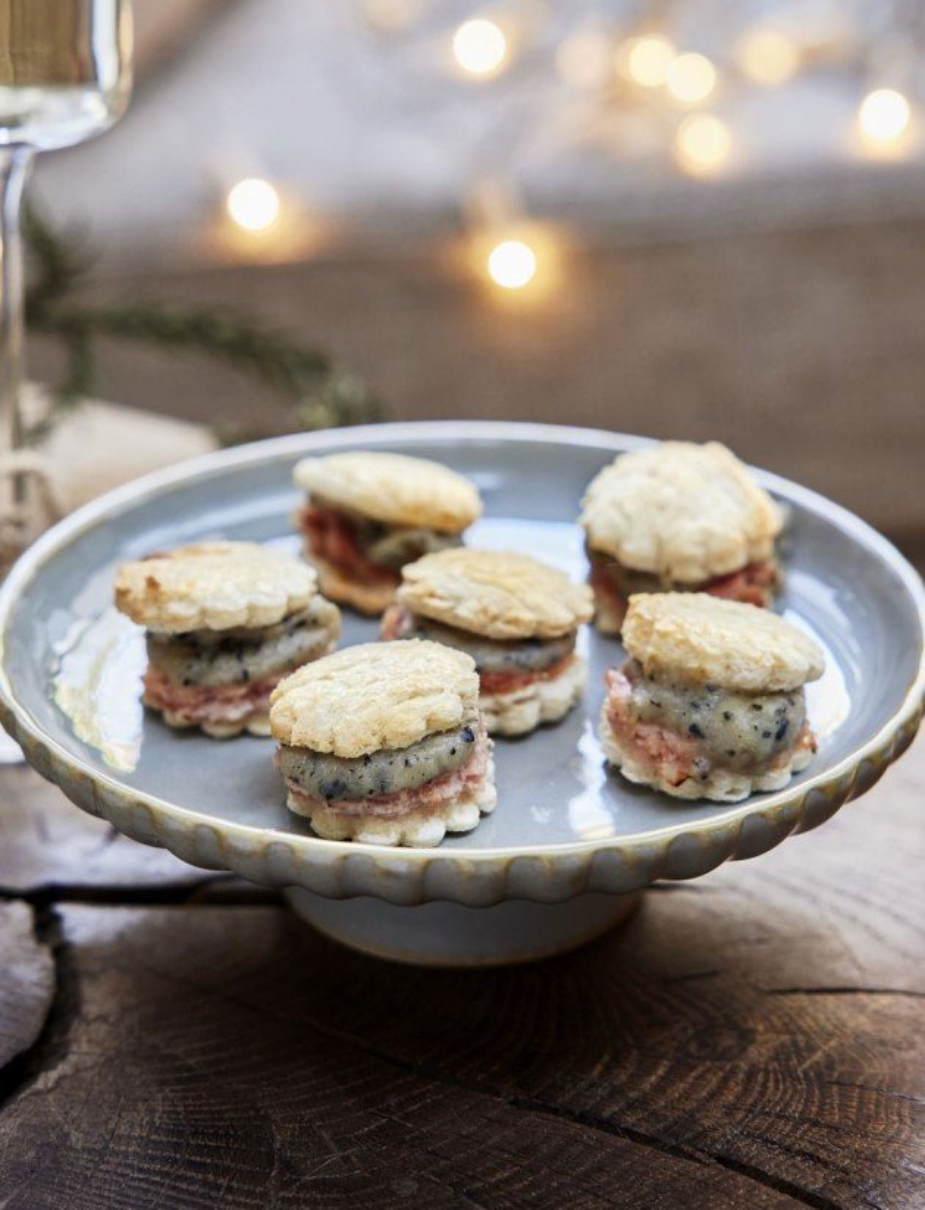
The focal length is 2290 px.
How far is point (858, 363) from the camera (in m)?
0.979
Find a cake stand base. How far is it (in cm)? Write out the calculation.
Location: (461, 928)
Endpoints: (294, 911), (620, 922)
Size in the image = sqrt((620 - 294)^2 + (922 - 911)^2) = 326 px
True size: about 7.5 cm
Distance from the camera = focal length * true size / size in the image = 2290 * 7.5 / 326 = 52.7 cm
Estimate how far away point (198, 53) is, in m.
1.036
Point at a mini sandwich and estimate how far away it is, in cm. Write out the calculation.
Location: (225, 630)
Endpoints: (149, 639), (339, 618)
Size in the image = sqrt((339 - 149)^2 + (639 - 618)^2) = 191 px
True size: about 4.6 cm
Distance from the camera = focal length * true size / size in the image = 2290 * 4.6 / 191 = 55.2 cm
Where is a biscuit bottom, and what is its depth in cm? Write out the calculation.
Location: (699, 784)
Endpoints: (607, 758), (800, 771)
Size in the image = sqrt((800 - 607)^2 + (771 - 758)^2) = 193 px
True size: about 4.4 cm
Distance from the camera = focal length * true size / size in the image = 2290 * 4.4 / 193 = 52.2 cm
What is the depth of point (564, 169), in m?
0.982
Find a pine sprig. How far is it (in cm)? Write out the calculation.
Location: (181, 332)
Endpoints: (31, 288), (381, 408)
Size in the image = sqrt((381 - 31)^2 + (408 - 288)^2) = 370 px
True size: about 13.0 cm
Distance from the camera = focal length * true size / size in the image = 2290 * 13.0 / 370 = 80.5 cm
